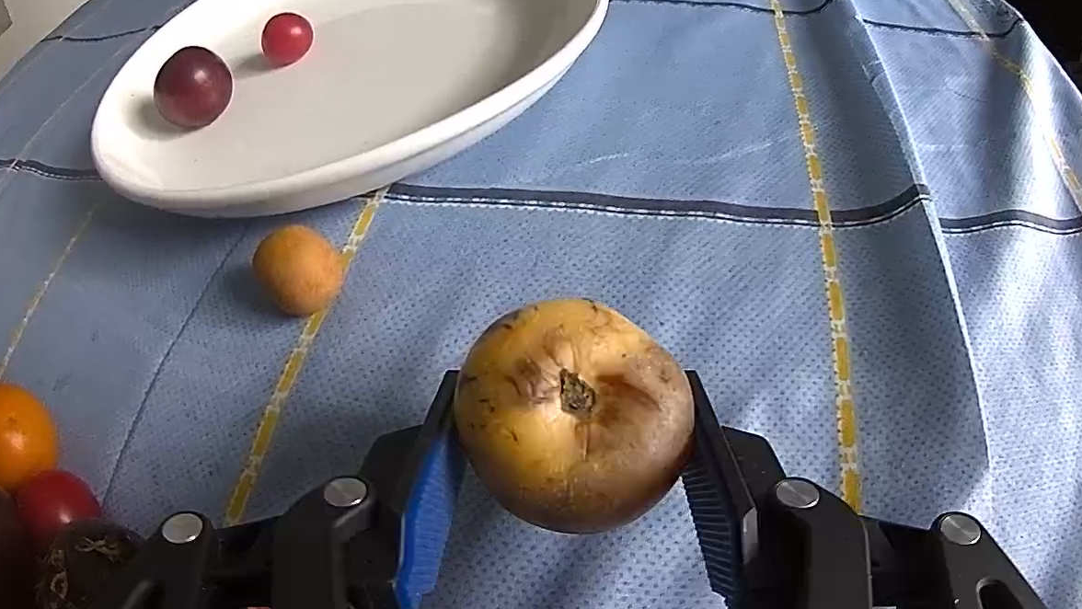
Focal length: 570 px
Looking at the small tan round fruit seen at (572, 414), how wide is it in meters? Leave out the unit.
0.04

